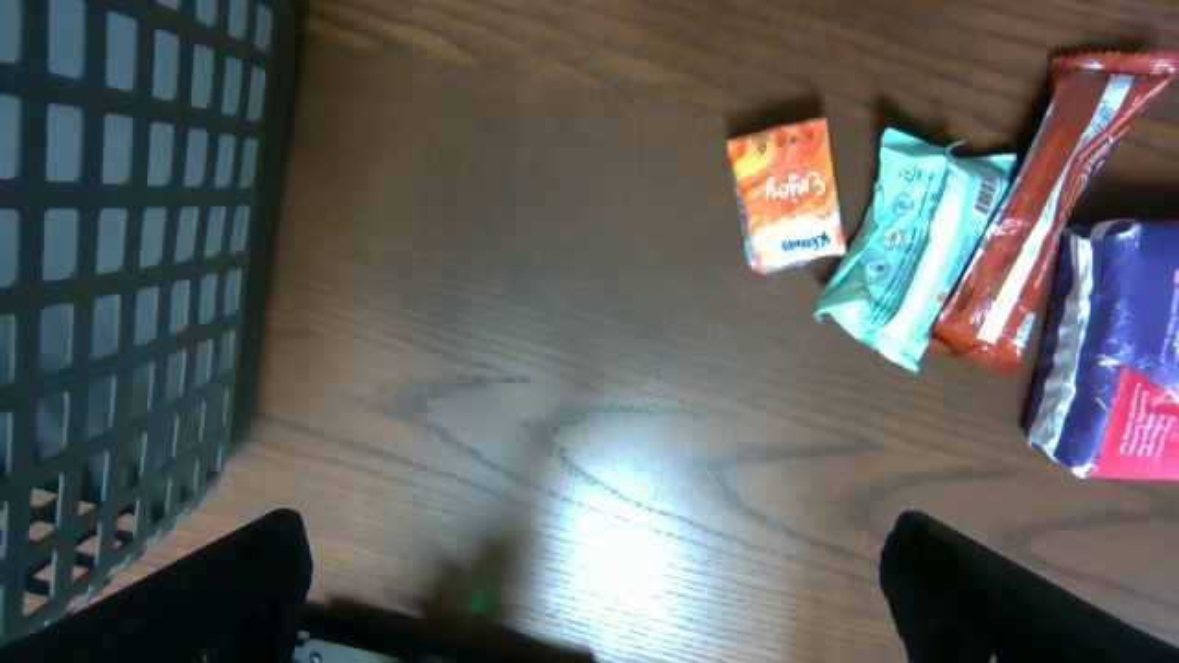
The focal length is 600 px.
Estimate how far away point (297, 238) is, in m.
0.38
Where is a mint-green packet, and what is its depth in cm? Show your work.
Pixel: (940, 194)
Opposite edges: (873, 348), (951, 147)
Span in the image = √((951 − 873)² + (348 − 147)²) = 216 px
Actual span ≈ 11.2 cm
Distance from the camera = focal length × actual span ÷ span in the image = 600 × 11.2 ÷ 216 = 31.1 cm
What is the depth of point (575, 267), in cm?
37.0
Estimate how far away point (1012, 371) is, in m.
0.33
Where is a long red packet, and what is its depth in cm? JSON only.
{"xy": [1108, 83], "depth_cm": 29.8}
